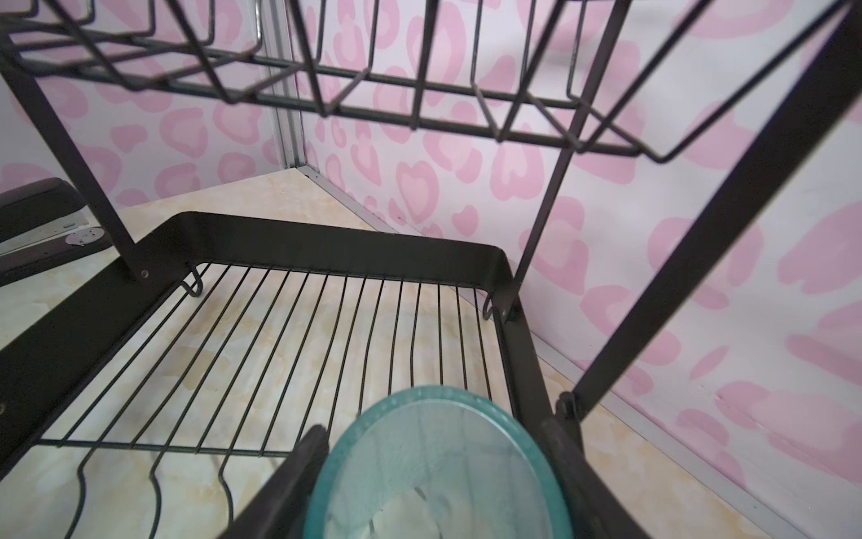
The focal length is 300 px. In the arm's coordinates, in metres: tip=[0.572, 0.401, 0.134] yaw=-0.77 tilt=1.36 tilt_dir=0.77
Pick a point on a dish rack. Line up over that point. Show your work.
Dish rack: pixel (166, 274)
Spot straight below the gripper: (404, 532)
Error right in the picture ~ -0.199 m
Error up in the picture ~ 0.148 m
Picture right, in the arm's axes = (cos(yaw), sin(yaw)) = (cos(-0.77), sin(-0.77)) = (0.718, -0.696)
Picture up, in the arm's axes = (-sin(yaw), cos(yaw)) = (0.696, 0.718)
Move = error right * picture right + error up * picture up = -0.199 * (0.718, -0.696) + 0.148 * (0.696, 0.718) = (-0.040, 0.245) m
Goal = tip + move = (0.572, 0.401) + (-0.040, 0.245) = (0.532, 0.646) m
Length of the move = sqrt((-0.040)**2 + 0.245**2) = 0.248 m
Lined up before the move (within 0.02 m)? 0.248 >= 0.02, so no
